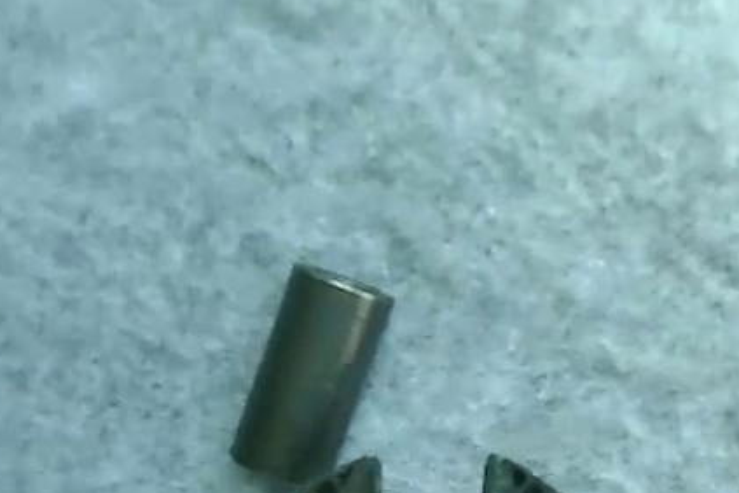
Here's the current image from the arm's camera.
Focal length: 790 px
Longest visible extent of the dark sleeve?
It measures roughly 0.035 m.
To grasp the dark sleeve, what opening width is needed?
About 0.017 m across.
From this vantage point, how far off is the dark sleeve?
The dark sleeve sits about 0.124 m away.
